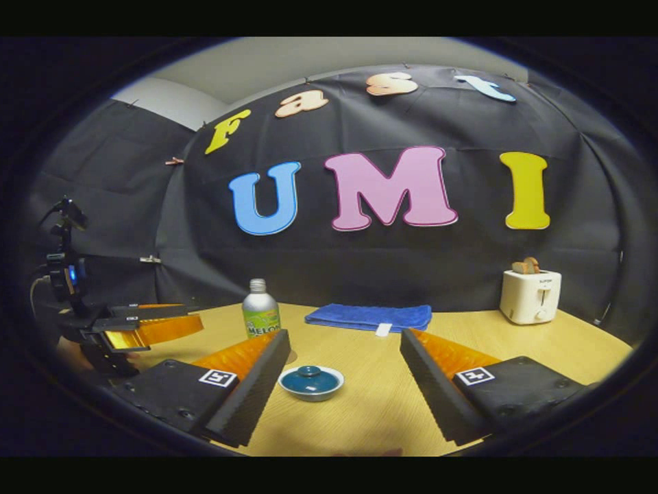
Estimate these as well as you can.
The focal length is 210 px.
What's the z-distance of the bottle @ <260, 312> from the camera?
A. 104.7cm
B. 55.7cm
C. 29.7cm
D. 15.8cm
C
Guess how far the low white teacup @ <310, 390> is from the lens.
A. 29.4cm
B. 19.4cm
B
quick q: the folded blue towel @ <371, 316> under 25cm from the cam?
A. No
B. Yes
A
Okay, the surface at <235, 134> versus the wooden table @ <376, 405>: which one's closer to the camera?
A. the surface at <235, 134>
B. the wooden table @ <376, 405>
B
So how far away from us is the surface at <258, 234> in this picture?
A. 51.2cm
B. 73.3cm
B
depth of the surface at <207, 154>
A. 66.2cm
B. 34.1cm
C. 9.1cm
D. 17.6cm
A
